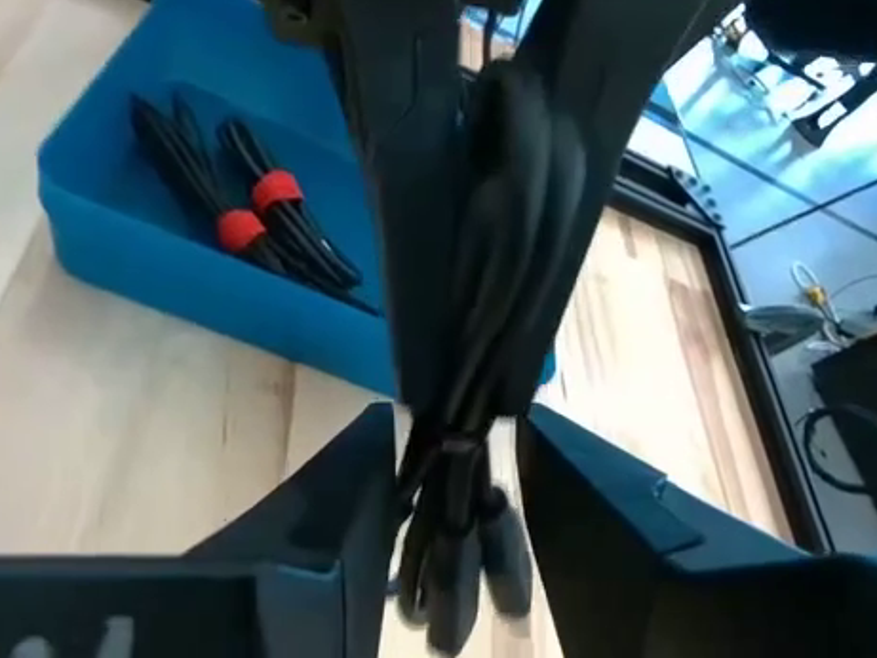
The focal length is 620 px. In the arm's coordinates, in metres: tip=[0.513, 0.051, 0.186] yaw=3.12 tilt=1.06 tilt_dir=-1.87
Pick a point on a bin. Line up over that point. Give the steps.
Bin: at (105, 240)
Spot straight below the gripper: (216, 620)
Offset right in the image ≈ -0.084 m
Offset up in the image ≈ 0.129 m
Image right, in the arm's axes = (cos(yaw), sin(yaw)) = (cos(3.12), sin(3.12)) = (-1.000, 0.022)
Image up, in the arm's axes = (-sin(yaw), cos(yaw)) = (-0.022, -1.000)
Move = offset right × image right + offset up × image up = -0.084 × (-1.000, 0.022) + 0.129 × (-0.022, -1.000) = (0.081, -0.131) m
Target = tip + move = (0.513, 0.051) + (0.081, -0.131) = (0.594, -0.080) m
Length of the move = √(0.081² + (-0.131)²) = 0.154 m
Lined up before the move (within 0.02 m)? 0.154 ≥ 0.02, so no
